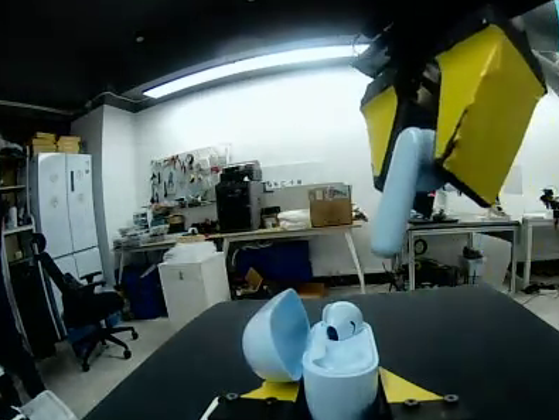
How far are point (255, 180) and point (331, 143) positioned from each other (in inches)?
34.54

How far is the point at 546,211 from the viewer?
2102mm

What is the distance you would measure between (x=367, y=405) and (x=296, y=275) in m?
2.771

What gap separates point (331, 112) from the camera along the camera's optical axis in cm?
305.6

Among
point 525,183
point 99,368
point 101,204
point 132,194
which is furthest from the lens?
point 132,194

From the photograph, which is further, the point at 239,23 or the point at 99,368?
the point at 239,23

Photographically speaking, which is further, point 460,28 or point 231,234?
point 231,234

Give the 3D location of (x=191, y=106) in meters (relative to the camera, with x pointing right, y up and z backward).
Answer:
(-1.150, 1.317, -3.537)

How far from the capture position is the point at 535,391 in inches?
7.61

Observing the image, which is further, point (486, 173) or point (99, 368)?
point (99, 368)

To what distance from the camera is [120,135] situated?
3.509 metres

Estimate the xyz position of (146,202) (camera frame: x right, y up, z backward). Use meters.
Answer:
(-1.773, 0.150, -3.696)

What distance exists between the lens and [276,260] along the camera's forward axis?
2.737m

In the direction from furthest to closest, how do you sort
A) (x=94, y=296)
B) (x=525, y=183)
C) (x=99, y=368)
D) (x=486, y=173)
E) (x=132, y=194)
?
(x=132, y=194), (x=525, y=183), (x=94, y=296), (x=99, y=368), (x=486, y=173)

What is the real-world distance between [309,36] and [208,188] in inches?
77.17

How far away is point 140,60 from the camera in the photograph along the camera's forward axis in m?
3.149

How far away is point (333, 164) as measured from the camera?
9.976 feet

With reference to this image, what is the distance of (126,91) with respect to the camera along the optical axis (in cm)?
323.2

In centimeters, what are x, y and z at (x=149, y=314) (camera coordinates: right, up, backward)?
(-141.0, -100.7, -278.6)

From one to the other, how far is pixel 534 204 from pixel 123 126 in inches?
199.74

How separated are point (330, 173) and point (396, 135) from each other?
3.026m

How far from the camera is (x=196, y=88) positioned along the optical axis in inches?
137.69

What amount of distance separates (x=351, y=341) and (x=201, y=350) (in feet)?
1.465
